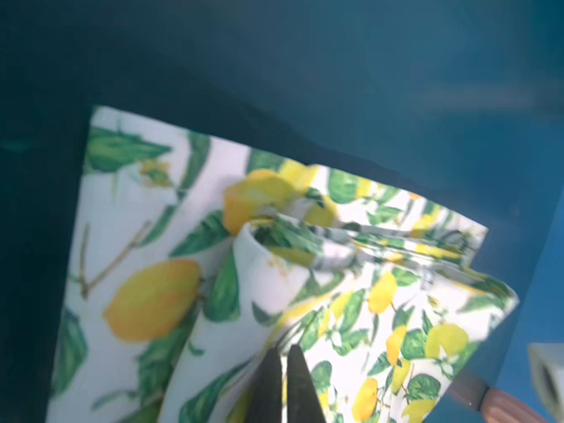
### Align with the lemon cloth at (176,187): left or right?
Left.

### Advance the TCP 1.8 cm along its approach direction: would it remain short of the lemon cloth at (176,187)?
No.

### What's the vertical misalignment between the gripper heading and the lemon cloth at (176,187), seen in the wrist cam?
Up: 5.4 cm.

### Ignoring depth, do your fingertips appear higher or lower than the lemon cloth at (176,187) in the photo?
Lower.

